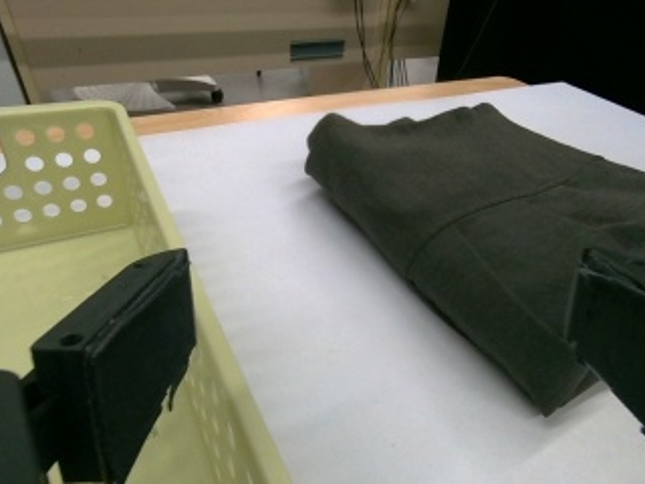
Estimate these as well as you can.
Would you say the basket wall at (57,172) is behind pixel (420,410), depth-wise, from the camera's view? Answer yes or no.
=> yes
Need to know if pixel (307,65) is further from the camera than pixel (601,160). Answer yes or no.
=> yes
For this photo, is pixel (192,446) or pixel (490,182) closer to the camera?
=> pixel (192,446)
